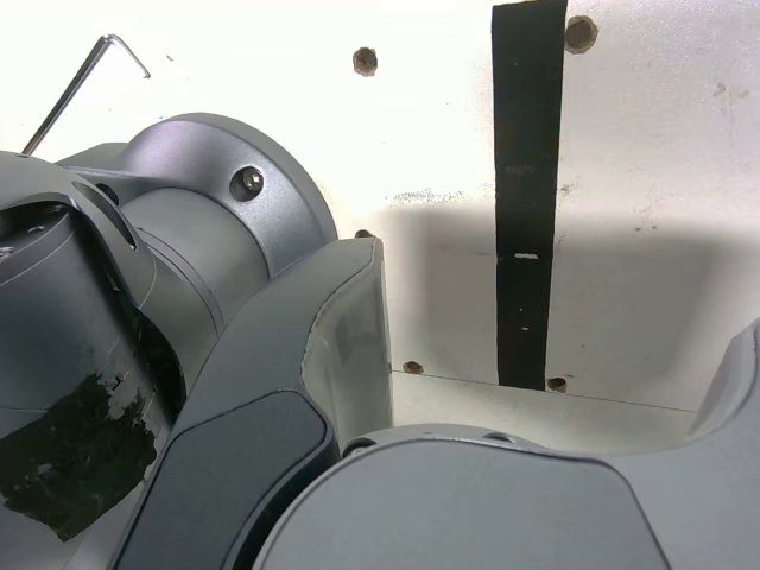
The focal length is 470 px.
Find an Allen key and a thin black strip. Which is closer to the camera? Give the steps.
Allen key: at (77, 82), depth: about 19.0 cm
Thin black strip: at (524, 190), depth: about 15.7 cm
Comparison: 15.7 < 19.0
Closer: thin black strip
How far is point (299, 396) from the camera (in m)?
0.073
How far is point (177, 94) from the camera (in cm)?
17.8
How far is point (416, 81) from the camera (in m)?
0.148
